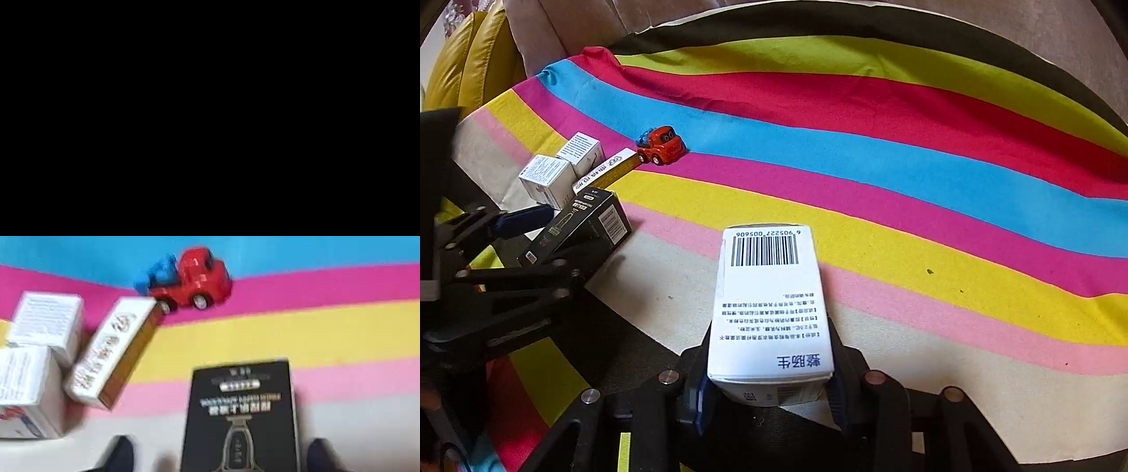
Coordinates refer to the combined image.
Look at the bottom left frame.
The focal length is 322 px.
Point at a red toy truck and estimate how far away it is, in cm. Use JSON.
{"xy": [192, 279], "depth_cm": 18.6}
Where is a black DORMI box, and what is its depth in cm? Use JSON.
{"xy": [239, 465], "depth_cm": 10.3}
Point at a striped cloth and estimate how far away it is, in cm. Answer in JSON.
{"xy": [372, 240], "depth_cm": 20.0}
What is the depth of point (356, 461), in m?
0.117
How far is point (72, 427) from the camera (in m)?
0.162
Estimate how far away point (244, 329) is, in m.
0.177
